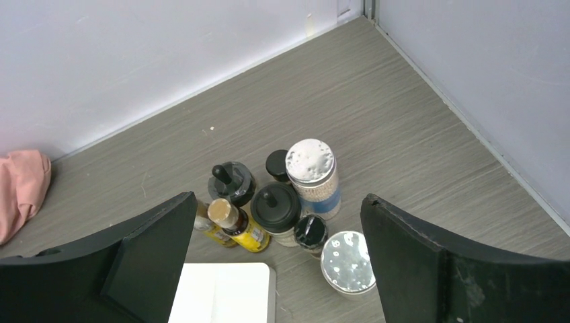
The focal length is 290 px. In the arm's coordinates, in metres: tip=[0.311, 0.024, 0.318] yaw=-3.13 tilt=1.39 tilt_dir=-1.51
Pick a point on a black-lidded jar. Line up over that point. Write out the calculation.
Black-lidded jar: at (275, 204)
Spot straight below the gripper: (319, 260)
Offset right in the picture ~ -0.052 m
Offset up in the picture ~ 0.075 m
Picture right, in the arm's axes = (cos(yaw), sin(yaw)) = (cos(-3.13), sin(-3.13)) = (-1.000, -0.012)
Picture up, in the arm's axes = (-sin(yaw), cos(yaw)) = (0.012, -1.000)
Move = offset right * picture right + offset up * picture up = -0.052 * (-1.000, -0.012) + 0.075 * (0.012, -1.000) = (0.053, -0.074) m
New position = tip + move = (0.311, 0.024) + (0.053, -0.074) = (0.364, -0.050) m
Length of the move = sqrt(0.053**2 + (-0.074)**2) = 0.091 m
Lined up already (within 0.02 m)? 0.091 >= 0.02, so no
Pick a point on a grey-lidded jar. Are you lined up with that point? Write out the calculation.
Grey-lidded jar: at (309, 161)
Spot straight below the gripper: (319, 260)
Offset right in the picture ~ -0.004 m
Offset up in the picture ~ 0.109 m
Picture right, in the arm's axes = (cos(yaw), sin(yaw)) = (cos(-3.13), sin(-3.13)) = (-1.000, -0.012)
Picture up, in the arm's axes = (-sin(yaw), cos(yaw)) = (0.012, -1.000)
Move = offset right * picture right + offset up * picture up = -0.004 * (-1.000, -0.012) + 0.109 * (0.012, -1.000) = (0.005, -0.109) m
New position = tip + move = (0.311, 0.024) + (0.005, -0.109) = (0.316, -0.085) m
Length of the move = sqrt(0.005**2 + (-0.109)**2) = 0.109 m
Lined up (within 0.02 m)? 0.109 >= 0.02, so no
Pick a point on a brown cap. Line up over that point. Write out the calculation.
Brown cap: at (222, 211)
Spot straight below the gripper: (319, 260)
Offset right in the picture ~ -0.103 m
Offset up in the picture ~ 0.057 m
Picture right, in the arm's axes = (cos(yaw), sin(yaw)) = (cos(-3.13), sin(-3.13)) = (-1.000, -0.012)
Picture up, in the arm's axes = (-sin(yaw), cos(yaw)) = (0.012, -1.000)
Move = offset right * picture right + offset up * picture up = -0.103 * (-1.000, -0.012) + 0.057 * (0.012, -1.000) = (0.104, -0.056) m
New position = tip + move = (0.311, 0.024) + (0.104, -0.056) = (0.415, -0.032) m
Length of the move = sqrt(0.104**2 + (-0.056)**2) = 0.118 m
Lined up already (within 0.02 m)? 0.118 >= 0.02, so no
